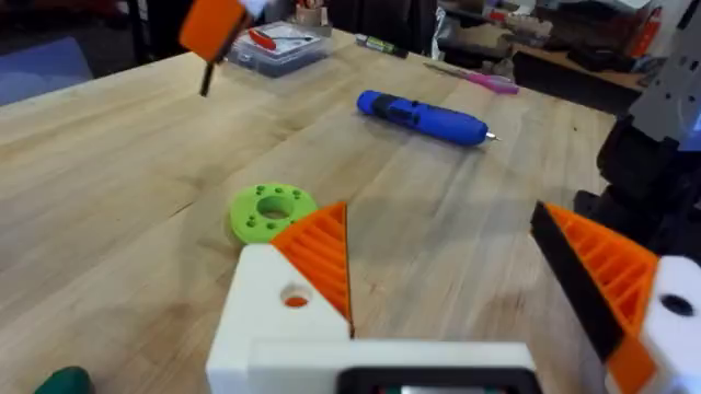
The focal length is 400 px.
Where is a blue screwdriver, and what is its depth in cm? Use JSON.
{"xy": [449, 125], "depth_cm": 59.0}
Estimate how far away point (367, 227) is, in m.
0.433
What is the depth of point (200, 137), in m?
0.525
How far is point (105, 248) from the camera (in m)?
0.355
